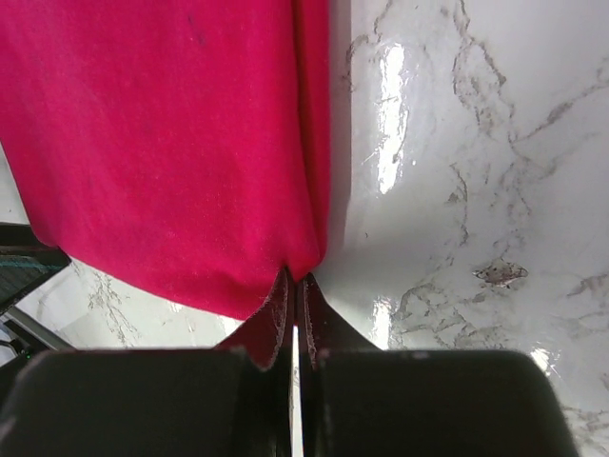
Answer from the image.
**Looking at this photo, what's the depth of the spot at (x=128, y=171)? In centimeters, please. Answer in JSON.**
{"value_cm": 17.4}

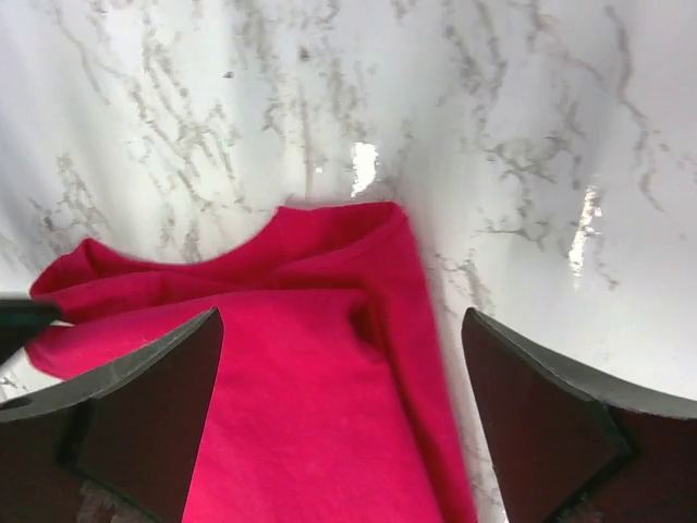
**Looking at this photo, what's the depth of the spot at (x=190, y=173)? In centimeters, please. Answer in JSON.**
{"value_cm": 21.5}

